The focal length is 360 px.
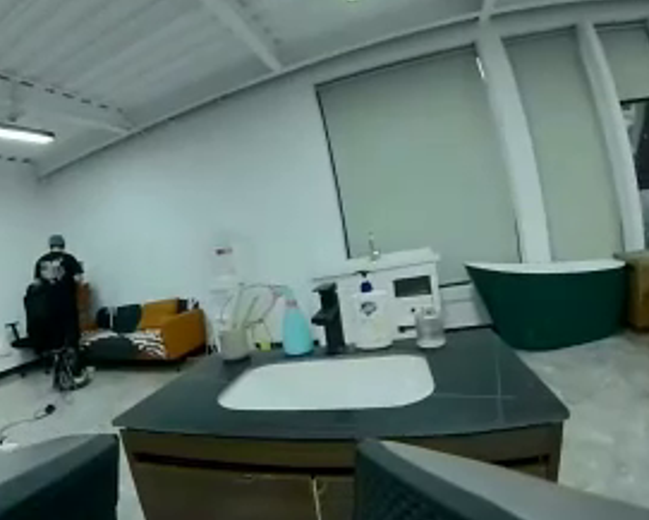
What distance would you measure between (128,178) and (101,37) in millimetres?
2038

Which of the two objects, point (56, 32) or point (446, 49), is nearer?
point (56, 32)

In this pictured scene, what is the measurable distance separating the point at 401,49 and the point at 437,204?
1525 millimetres

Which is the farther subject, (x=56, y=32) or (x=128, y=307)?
(x=128, y=307)

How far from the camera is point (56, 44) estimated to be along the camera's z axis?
203.6 cm

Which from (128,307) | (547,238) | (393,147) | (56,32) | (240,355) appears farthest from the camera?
(128,307)

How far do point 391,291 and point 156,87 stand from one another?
304.3cm

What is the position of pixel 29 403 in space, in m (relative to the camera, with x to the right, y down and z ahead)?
(-2.636, 1.351, 2.460)

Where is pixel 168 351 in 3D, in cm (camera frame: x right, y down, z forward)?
(-149.6, 90.3, 323.7)

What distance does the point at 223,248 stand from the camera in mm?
3520

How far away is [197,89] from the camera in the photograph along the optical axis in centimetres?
345.6

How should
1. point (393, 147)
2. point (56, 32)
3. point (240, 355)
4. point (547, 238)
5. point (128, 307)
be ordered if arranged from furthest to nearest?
point (128, 307)
point (393, 147)
point (547, 238)
point (56, 32)
point (240, 355)

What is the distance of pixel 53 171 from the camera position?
164.33 inches

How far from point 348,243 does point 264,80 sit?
1921 millimetres

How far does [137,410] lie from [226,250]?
2.953 m

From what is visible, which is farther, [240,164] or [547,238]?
[240,164]

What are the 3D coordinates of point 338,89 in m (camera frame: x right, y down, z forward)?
(0.190, -1.698, 3.511)

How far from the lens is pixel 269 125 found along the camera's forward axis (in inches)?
141.82

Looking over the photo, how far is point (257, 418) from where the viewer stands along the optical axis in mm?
621

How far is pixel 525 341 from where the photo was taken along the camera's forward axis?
2637 mm

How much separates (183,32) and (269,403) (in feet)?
9.820

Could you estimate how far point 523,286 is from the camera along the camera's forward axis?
2.543 metres

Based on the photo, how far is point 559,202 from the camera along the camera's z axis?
3.128 meters
